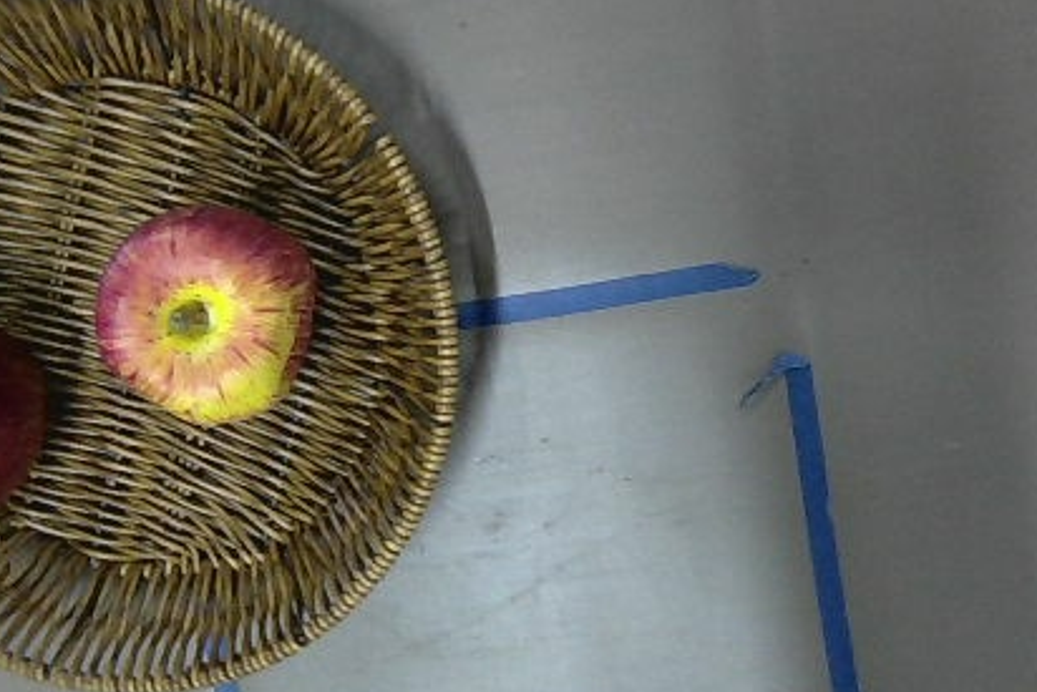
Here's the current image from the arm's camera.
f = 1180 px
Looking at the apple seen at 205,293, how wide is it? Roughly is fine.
Around 0.06 meters.
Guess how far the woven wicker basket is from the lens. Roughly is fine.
Around 0.42 meters.
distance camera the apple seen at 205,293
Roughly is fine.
Around 0.37 meters.
